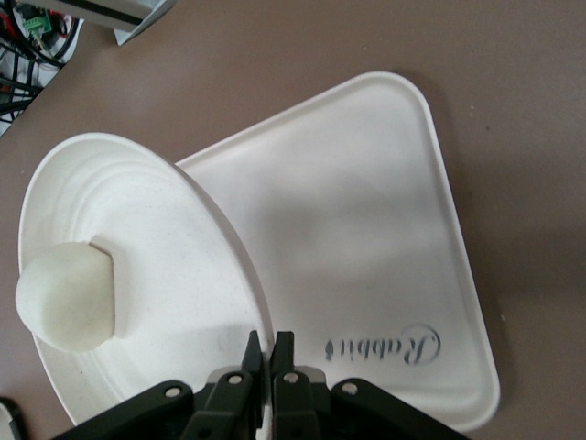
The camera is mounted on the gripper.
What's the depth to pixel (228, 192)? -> 0.288 metres.
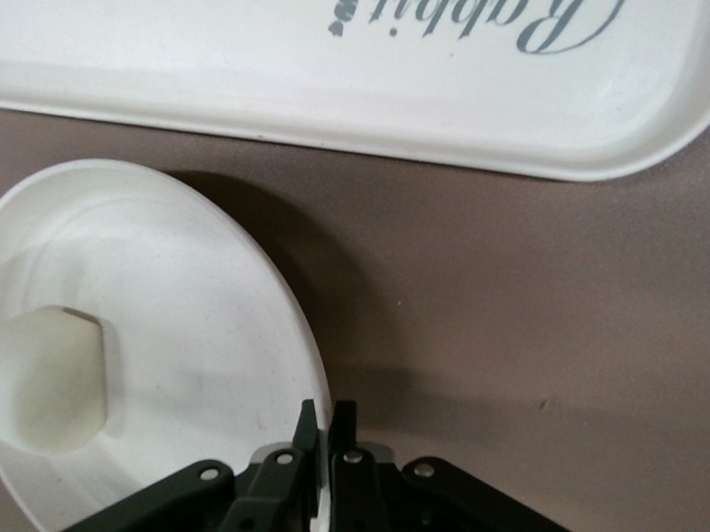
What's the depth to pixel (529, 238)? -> 0.144 metres.
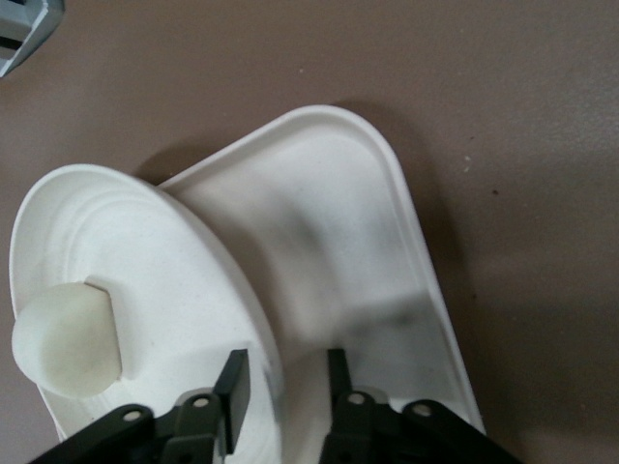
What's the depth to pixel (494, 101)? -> 0.117 metres.
